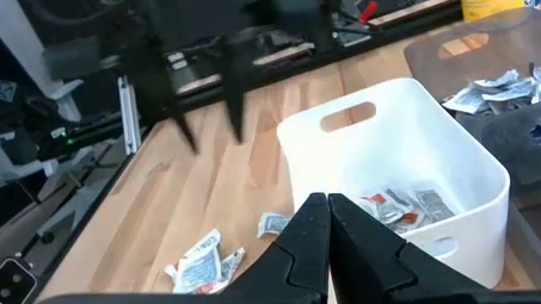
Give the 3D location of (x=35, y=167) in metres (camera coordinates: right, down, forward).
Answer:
(-1.153, 0.076, 1.982)

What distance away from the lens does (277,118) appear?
0.587 m

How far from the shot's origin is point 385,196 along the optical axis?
332mm

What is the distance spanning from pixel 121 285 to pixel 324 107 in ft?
0.874

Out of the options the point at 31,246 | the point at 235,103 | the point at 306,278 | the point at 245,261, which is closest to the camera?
the point at 306,278

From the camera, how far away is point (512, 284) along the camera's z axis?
235 millimetres

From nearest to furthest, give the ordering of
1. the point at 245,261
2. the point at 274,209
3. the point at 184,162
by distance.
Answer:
1. the point at 245,261
2. the point at 274,209
3. the point at 184,162

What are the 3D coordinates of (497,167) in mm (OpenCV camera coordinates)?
(129, 9, 211)

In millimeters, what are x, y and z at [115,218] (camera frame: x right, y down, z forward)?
(-200, 86, 516)

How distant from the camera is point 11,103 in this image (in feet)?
2.606

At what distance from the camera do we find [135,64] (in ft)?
0.838

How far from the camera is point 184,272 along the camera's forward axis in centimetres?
36.8

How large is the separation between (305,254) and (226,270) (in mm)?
300

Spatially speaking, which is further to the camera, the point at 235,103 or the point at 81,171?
the point at 81,171

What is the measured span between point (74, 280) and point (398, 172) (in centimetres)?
36.2

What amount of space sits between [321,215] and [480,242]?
0.164 m

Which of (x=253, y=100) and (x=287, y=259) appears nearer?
(x=287, y=259)

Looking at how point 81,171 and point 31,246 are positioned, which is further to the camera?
point 81,171

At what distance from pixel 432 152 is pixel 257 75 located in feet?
1.449

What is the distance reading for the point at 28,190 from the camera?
2917 millimetres

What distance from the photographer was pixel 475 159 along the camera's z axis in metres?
0.242

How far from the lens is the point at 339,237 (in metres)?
0.087

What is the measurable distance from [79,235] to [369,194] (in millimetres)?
380
